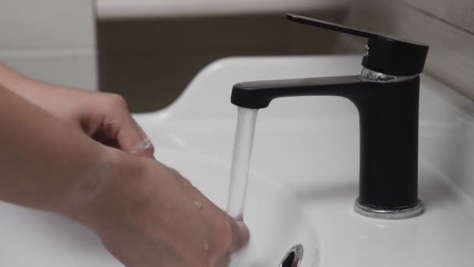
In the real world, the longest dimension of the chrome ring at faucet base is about 5.2 centimeters.
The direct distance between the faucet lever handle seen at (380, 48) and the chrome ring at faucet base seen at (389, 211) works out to 12.8 centimeters.
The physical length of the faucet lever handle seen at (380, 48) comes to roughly 10.2 centimeters.
